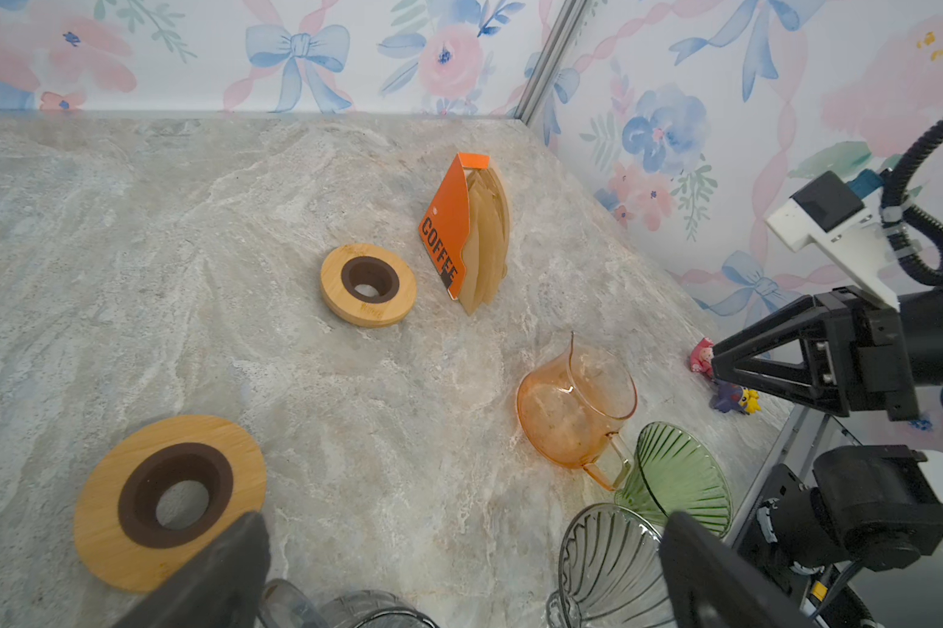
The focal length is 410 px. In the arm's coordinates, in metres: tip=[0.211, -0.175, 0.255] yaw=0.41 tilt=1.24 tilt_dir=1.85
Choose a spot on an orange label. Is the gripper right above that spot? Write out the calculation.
Orange label: at (444, 229)
Spot straight below the gripper: (351, 627)
Gap right in the image ≈ 0.051 m
Gap up in the image ≈ 0.367 m
Image right, in the arm's axes = (cos(yaw), sin(yaw)) = (cos(0.41), sin(0.41)) = (0.917, 0.399)
Image up, in the arm's axes = (-sin(yaw), cos(yaw)) = (-0.399, 0.917)
Move = gap right · image right + gap up · image up = 0.051 · (0.917, 0.399) + 0.367 · (-0.399, 0.917) = (-0.100, 0.357) m
Target = tip + move = (0.211, -0.175) + (-0.100, 0.357) = (0.111, 0.182) m
Length of the move = √((-0.100)² + 0.357²) = 0.371 m
Lined up (within 0.02 m)? 0.371 ≥ 0.02, so no
